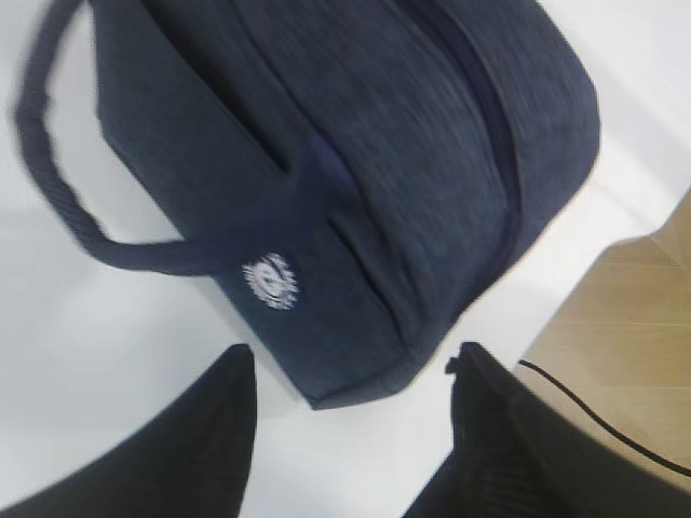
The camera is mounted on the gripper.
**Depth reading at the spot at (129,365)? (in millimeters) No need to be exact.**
301 millimetres

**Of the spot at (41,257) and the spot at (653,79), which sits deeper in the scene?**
the spot at (653,79)

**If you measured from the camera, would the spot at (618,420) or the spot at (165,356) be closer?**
the spot at (165,356)

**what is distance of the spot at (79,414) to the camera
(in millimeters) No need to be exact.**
287 millimetres

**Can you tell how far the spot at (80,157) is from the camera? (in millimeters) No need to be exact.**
330 millimetres

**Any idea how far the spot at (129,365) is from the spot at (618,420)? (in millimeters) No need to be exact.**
1164 millimetres

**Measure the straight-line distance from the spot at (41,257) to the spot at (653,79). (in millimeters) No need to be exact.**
498 millimetres

